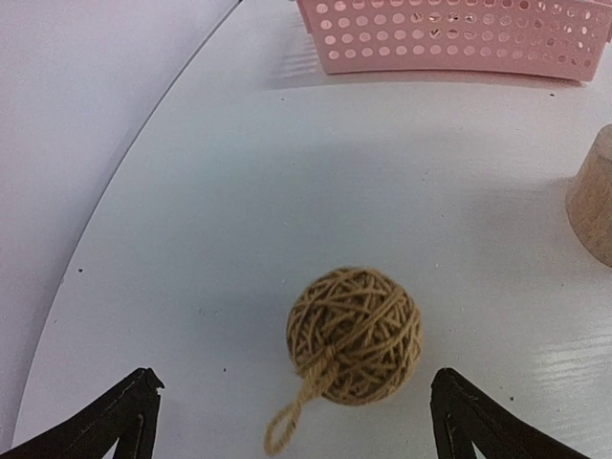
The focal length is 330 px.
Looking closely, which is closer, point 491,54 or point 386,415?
point 386,415

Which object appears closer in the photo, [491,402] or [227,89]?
[491,402]

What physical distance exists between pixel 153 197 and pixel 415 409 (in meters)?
0.233

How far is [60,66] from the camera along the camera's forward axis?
22.7 centimetres

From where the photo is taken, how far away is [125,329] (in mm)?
184

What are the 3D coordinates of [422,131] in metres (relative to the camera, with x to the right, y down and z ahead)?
(0.089, -0.066, 0.215)

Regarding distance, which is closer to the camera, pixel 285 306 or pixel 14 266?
pixel 285 306

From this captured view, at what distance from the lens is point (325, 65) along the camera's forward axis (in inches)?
10.60

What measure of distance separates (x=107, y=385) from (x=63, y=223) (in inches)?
6.52

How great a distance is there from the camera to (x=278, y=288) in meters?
0.176

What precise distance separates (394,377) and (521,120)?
0.700 ft

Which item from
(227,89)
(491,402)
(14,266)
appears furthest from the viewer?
(227,89)

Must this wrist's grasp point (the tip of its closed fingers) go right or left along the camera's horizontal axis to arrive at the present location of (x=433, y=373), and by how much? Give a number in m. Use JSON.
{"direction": "right", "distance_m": 0.063}

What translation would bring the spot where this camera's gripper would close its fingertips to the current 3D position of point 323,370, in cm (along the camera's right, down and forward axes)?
(0.9, -0.2, 1.2)

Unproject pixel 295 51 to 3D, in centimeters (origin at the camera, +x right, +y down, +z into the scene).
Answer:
(-0.3, -19.1, 32.6)

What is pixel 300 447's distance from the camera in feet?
0.416

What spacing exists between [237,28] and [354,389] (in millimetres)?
478

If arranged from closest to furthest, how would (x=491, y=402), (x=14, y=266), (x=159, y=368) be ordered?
(x=491, y=402), (x=159, y=368), (x=14, y=266)

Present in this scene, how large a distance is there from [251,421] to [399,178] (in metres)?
0.163

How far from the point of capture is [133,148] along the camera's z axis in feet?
0.972

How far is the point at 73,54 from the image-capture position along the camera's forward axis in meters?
0.238

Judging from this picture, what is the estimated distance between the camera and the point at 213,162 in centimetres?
25.0

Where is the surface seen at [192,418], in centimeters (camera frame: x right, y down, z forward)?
(-5.5, 10.2, 14.5)

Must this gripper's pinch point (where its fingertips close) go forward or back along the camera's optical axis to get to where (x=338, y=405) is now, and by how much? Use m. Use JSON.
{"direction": "forward", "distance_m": 0.041}

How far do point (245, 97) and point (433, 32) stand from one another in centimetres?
18.1

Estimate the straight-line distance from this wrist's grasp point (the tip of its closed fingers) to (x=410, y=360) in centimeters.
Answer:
4.5

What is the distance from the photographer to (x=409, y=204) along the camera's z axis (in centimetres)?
18.5
